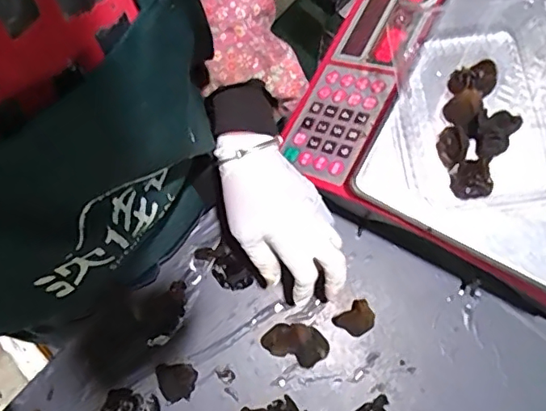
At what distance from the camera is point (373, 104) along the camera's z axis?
0.505 metres

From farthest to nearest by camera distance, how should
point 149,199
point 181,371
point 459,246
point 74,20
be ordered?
point 181,371 > point 459,246 > point 149,199 > point 74,20

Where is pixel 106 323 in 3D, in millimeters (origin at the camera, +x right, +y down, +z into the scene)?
(-164, 115, 525)

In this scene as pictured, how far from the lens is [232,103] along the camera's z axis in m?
0.428

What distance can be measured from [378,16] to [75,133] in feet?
1.251

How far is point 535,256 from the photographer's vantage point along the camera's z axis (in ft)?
1.425

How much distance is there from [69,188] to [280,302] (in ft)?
0.928

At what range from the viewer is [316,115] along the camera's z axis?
526 millimetres

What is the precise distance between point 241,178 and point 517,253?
0.233 metres

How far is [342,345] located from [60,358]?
0.277m

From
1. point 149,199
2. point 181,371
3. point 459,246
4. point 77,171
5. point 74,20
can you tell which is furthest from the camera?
point 181,371

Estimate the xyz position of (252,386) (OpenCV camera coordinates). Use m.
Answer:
(-0.020, 0.173, 0.511)

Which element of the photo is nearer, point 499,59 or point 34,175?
point 34,175

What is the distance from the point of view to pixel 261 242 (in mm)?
446

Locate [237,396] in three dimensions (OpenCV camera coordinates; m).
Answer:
(-0.033, 0.182, 0.510)

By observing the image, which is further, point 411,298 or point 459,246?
point 411,298

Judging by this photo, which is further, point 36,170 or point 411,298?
point 411,298

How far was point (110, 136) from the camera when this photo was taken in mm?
283

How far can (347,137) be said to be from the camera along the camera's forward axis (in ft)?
1.640

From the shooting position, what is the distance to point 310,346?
50.6 cm

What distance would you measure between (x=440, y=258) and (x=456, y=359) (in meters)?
0.099

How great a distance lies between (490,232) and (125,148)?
0.300 m

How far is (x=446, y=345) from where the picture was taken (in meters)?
0.528
